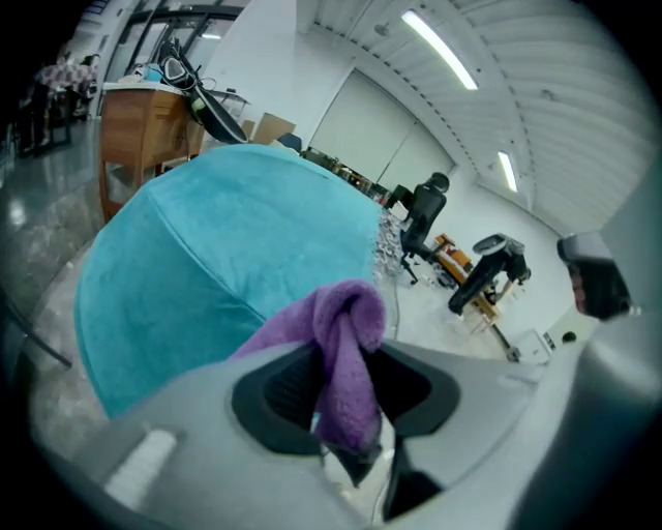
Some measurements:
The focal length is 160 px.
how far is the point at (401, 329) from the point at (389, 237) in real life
119.1cm

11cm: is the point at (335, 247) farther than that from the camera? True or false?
true

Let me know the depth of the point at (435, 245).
433.6cm

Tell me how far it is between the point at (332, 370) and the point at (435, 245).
523.0cm

